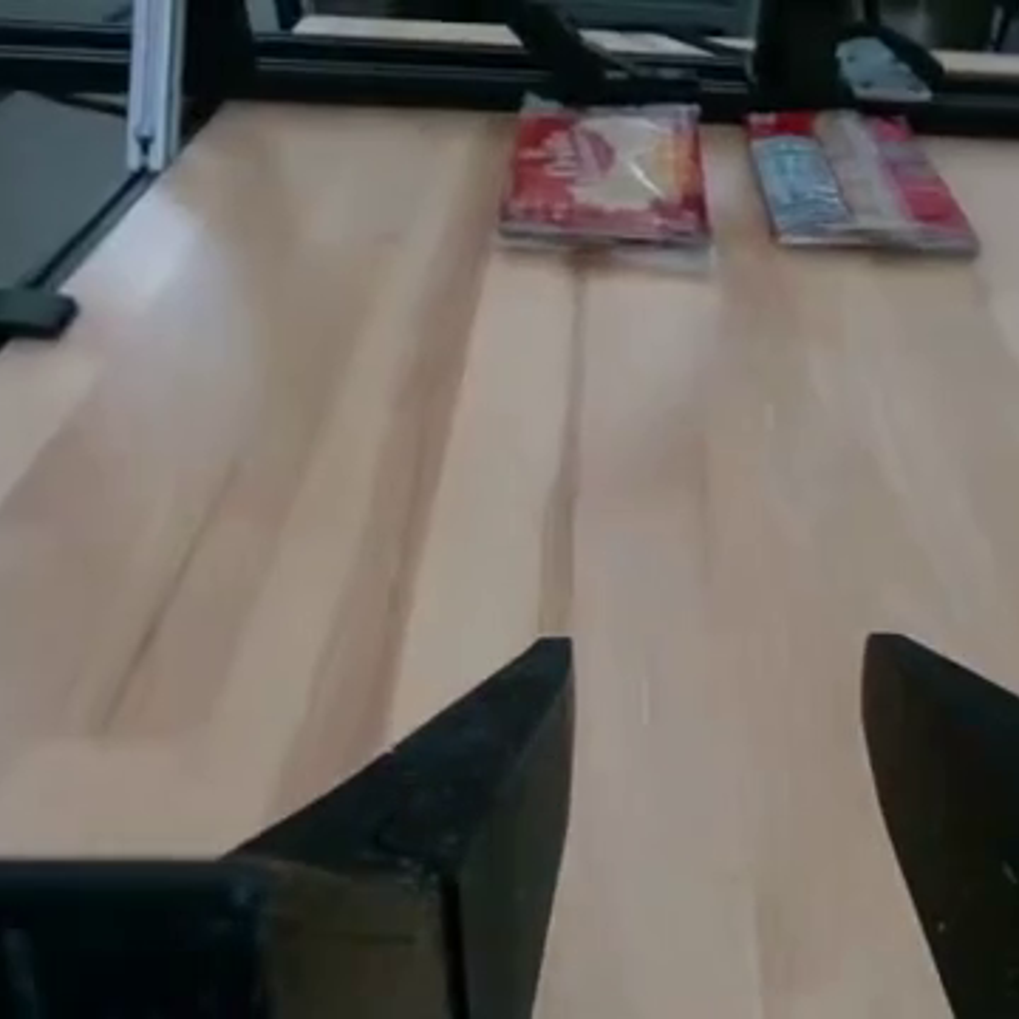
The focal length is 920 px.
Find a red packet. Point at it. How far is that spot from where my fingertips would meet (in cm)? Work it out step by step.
Where the fingertips would meet: pixel (719, 672), depth ≈ 10.9 cm
Red packet: pixel (607, 165), depth ≈ 48.2 cm
Ahead = object depth - fingertip depth = 48.2 - 10.9 = 37.3 cm
Right of the fingertips ≈ -2.3 cm
Down from the fingertips ≈ -20.2 cm
Distance = √(ahead² + right² + down²) = √(37.3² + (-2.3)² + (-20.2)²) = 42.5 cm
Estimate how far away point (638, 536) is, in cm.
30.0
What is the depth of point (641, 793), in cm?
23.2
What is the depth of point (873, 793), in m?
0.235
